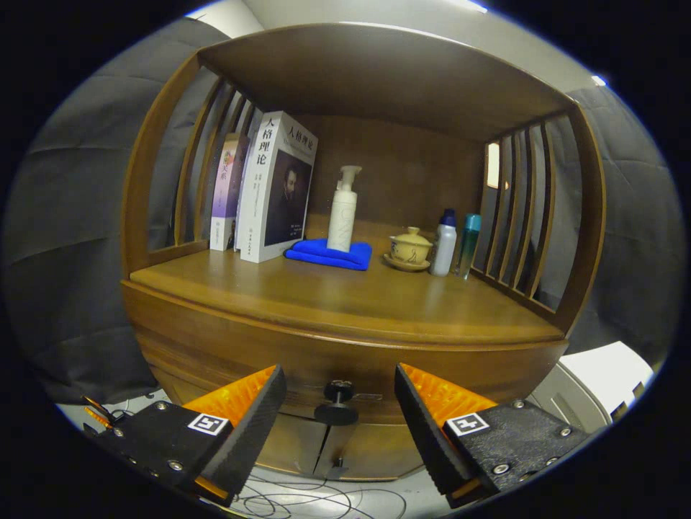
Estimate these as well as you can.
<question>Tell me the distance from the viewpoint to the wooden cabinet near (x=348, y=347). (Unit: inches) Just the number.</question>
<answer>6.9</answer>
<question>is the point at (x=341, y=264) further away than 30in from cam</question>
<answer>No.</answer>
<question>I'm wondering how far the wooden cabinet near (x=348, y=347) is from the lidded cup near (x=409, y=249). (Unit: inches) Just the number.</question>
<answer>10.2</answer>
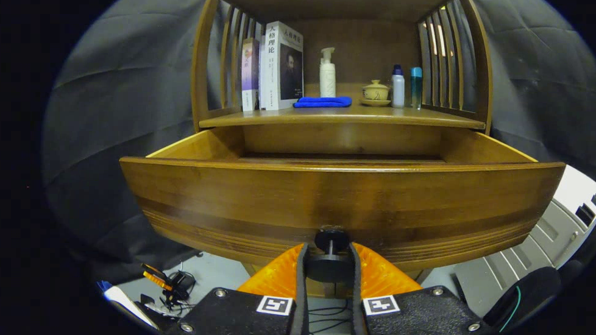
<question>Tell me the distance from the viewpoint to the point at (x=448, y=214). (Unit: inches) Just the number.</question>
<answer>4.8</answer>
<question>is the wooden drawer near (x=341, y=204) further away than 3.9in from cam</question>
<answer>Yes.</answer>
<question>I'm wondering how far the white pump bottle near (x=327, y=73) is from the wooden drawer near (x=341, y=204). (Unit: inches) Just the number.</question>
<answer>18.3</answer>
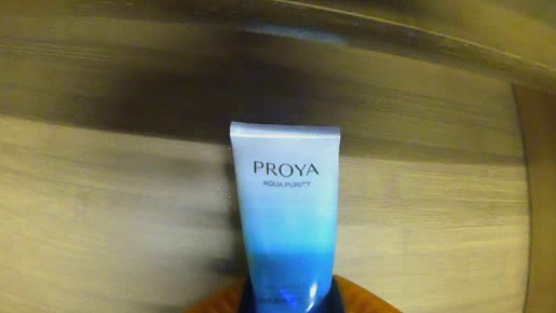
<question>Tell me the distance from the viewpoint to the point at (x=394, y=106). (Unit: inches) Just the number.</question>
<answer>8.6</answer>
<question>is the tube near (x=286, y=240) further away than 8.4in from cam</question>
<answer>No.</answer>
<question>I'm wondering how far the tube near (x=286, y=240) is from the point at (x=394, y=106). (Unit: inches) Just the number.</question>
<answer>5.6</answer>
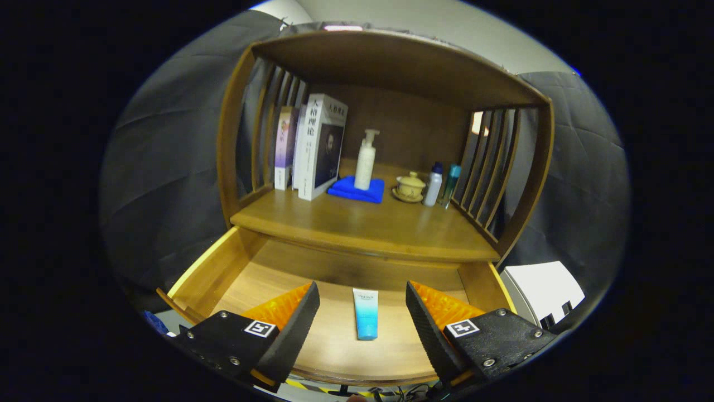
<question>Tell me the distance from the viewpoint to the point at (x=336, y=138). (Unit: inches) Just the number.</question>
<answer>17.1</answer>
<question>is the white pump bottle near (x=365, y=158) further away than 9.2in from cam</question>
<answer>Yes.</answer>
<question>I'm wondering how far the wooden drawer near (x=223, y=273) is from the saucer near (x=408, y=200). (Unit: inches) Just the number.</question>
<answer>18.2</answer>
